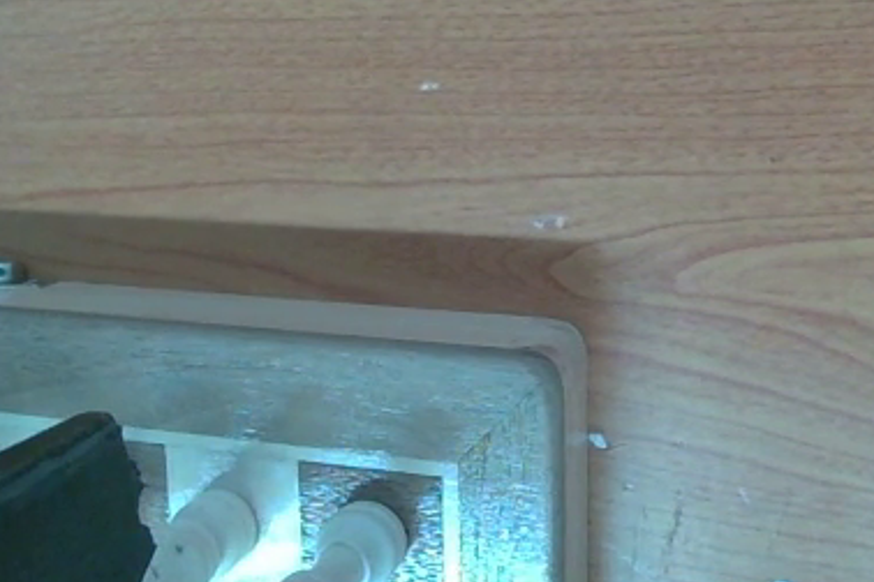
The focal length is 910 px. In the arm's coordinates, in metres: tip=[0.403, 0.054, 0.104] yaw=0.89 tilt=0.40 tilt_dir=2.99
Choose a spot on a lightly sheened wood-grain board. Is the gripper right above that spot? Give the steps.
Lightly sheened wood-grain board: pixel (784, 1)
Spot straight below the gripper: (677, 283)
Gap right in the picture ≈ 0.020 m
Gap up in the picture ≈ 0.056 m
Picture right, in the arm's axes = (cos(yaw), sin(yaw)) = (cos(0.89), sin(0.89)) = (0.629, 0.777)
Picture up, in the arm's axes = (-sin(yaw), cos(yaw)) = (-0.777, 0.629)
Move = gap right × picture right + gap up × picture up = 0.020 × (0.629, 0.777) + 0.056 × (-0.777, 0.629) = (-0.031, 0.051) m
New position = tip + move = (0.403, 0.054) + (-0.031, 0.051) = (0.372, 0.105) m
Length of the move = √((-0.031)² + 0.051²) = 0.060 m
Lined up (within 0.02 m)? 0.060 ≥ 0.02, so no
